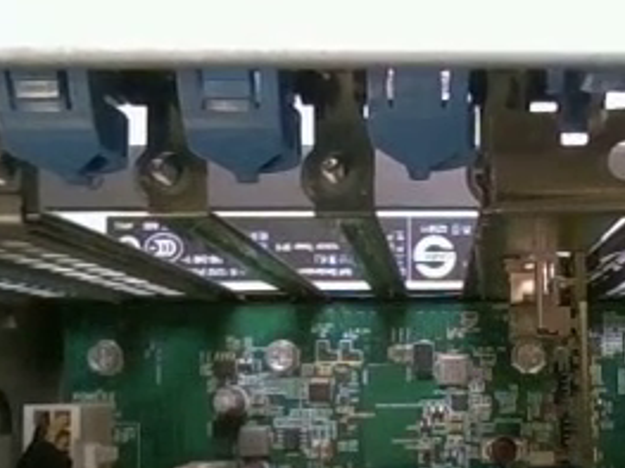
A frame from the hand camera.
Out of the spot at [509, 24] and the green motherboard seen at [405, 393], which is closer in? If it isn't there, say none.
=> The spot at [509, 24] is closer.
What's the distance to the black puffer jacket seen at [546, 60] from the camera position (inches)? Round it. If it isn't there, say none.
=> none
What's the distance to the spot at [174, 226] from the camera position (inches)? Round it.
=> Approximately 5 inches.
